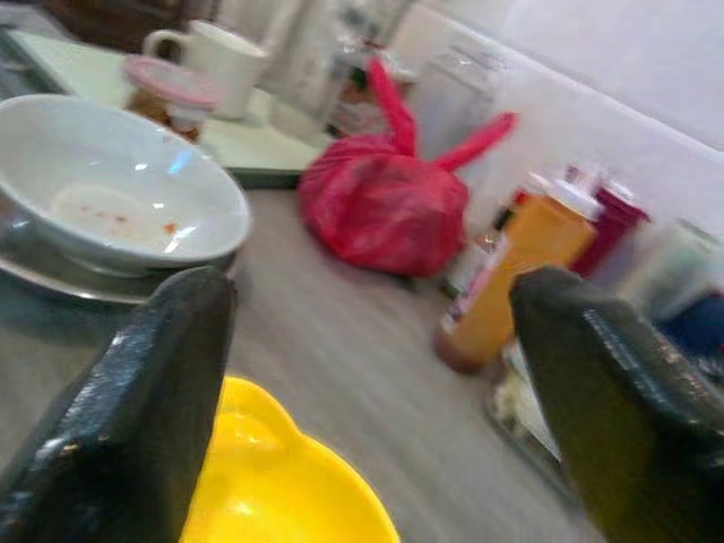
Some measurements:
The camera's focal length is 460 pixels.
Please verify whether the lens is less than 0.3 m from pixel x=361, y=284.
No
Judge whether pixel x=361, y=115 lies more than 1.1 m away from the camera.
No
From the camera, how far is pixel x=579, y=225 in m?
0.324 m
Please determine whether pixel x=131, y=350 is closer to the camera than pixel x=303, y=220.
Yes
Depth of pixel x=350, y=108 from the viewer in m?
0.607 m
